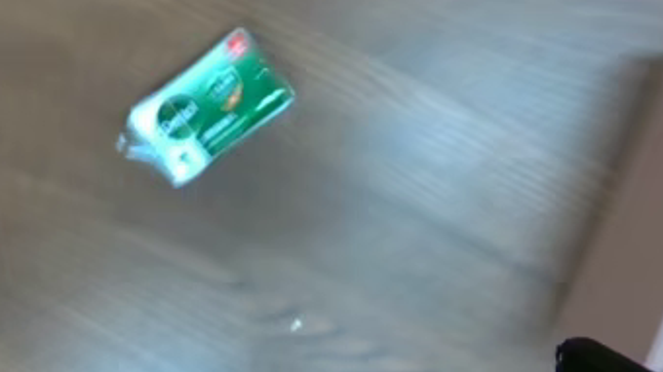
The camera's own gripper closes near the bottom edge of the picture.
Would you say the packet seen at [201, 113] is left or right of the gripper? Left
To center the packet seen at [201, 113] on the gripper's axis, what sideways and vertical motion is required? Left: 2.6 centimetres, then down: 8.3 centimetres
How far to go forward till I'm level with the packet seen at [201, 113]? 27.6 centimetres
